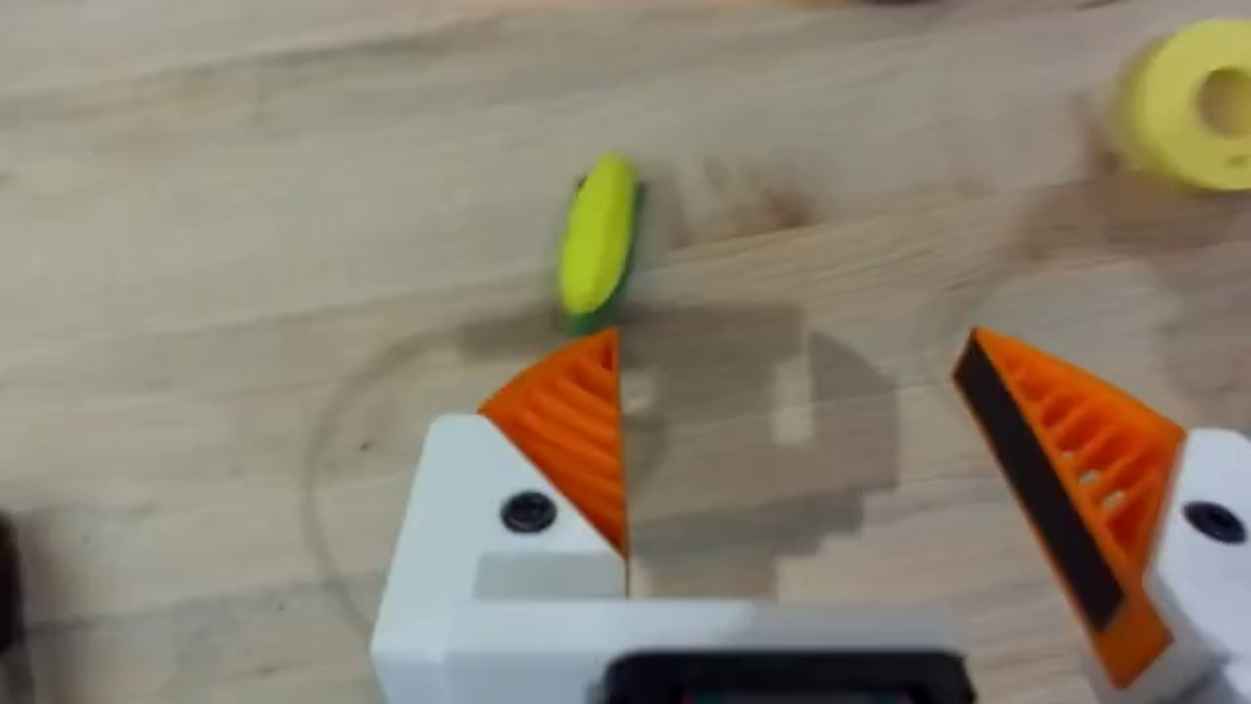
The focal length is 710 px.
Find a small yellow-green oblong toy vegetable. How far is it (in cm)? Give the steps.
Pixel: (601, 235)
Edges: (561, 237), (634, 252)
Size in the image = √((634 - 561)² + (252 - 237)²) = 75 px
Physical size ≈ 3.7 cm
Depth = focal length · physical size / size in the image = 710 · 3.7 / 75 = 35.0 cm
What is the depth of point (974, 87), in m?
0.398
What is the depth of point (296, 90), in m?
0.394
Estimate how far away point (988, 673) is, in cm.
35.2
